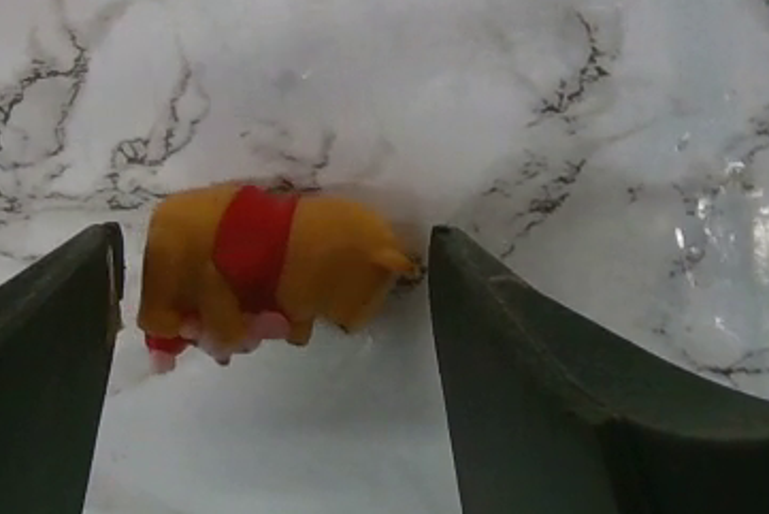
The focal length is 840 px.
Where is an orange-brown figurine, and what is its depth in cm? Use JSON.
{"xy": [248, 263], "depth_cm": 14.7}
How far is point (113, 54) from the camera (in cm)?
17.4
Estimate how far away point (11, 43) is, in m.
0.180
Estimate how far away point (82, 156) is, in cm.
18.0
